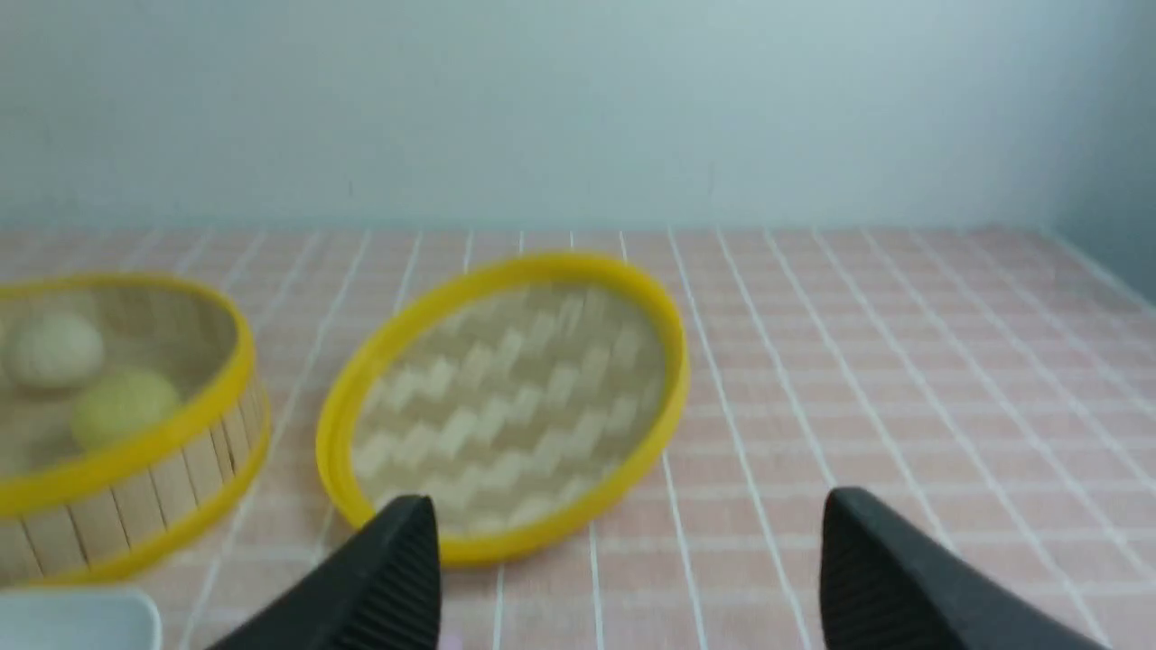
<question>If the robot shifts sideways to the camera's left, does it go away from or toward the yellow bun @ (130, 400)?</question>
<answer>Toward</answer>
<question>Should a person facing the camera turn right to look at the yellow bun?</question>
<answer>Yes</answer>
